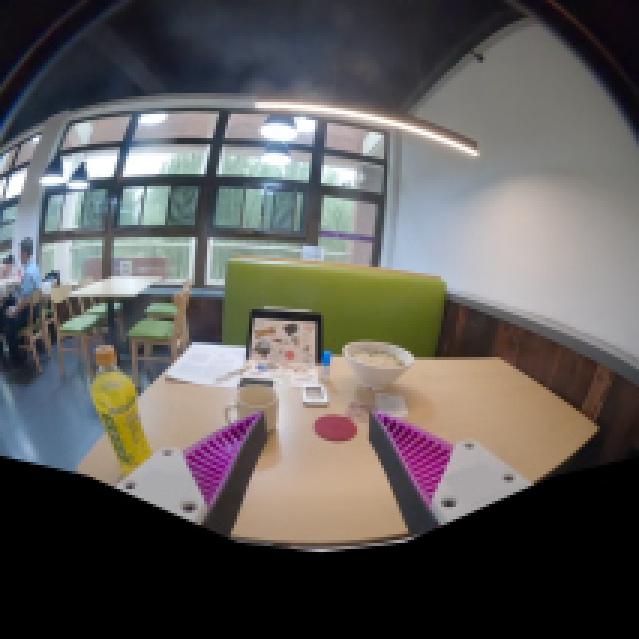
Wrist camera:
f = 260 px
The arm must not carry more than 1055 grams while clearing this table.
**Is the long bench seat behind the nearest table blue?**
No, the bench seat is green.

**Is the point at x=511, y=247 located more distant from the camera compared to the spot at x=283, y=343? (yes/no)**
yes

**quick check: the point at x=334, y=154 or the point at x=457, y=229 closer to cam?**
the point at x=457, y=229

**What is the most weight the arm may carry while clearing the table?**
The arm may carry at most 1055 grams.

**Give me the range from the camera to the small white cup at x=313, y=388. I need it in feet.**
2.2 ft

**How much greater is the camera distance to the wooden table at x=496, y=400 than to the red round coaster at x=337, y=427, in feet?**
0.4 ft

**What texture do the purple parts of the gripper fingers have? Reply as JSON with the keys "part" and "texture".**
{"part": "purple gripper fingers", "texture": "ribbed"}

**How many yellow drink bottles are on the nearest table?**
One bottle

